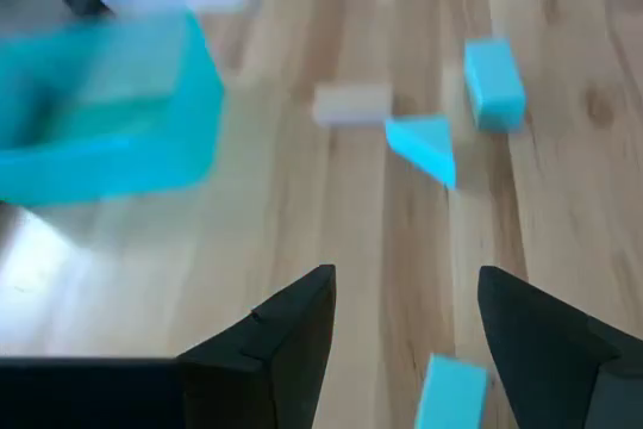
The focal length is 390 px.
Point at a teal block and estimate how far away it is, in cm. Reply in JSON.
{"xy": [451, 391], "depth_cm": 20.4}
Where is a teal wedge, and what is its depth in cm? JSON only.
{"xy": [426, 145], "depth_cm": 24.5}
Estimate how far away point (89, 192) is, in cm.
29.0
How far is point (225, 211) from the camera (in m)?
0.278
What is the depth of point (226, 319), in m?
0.241
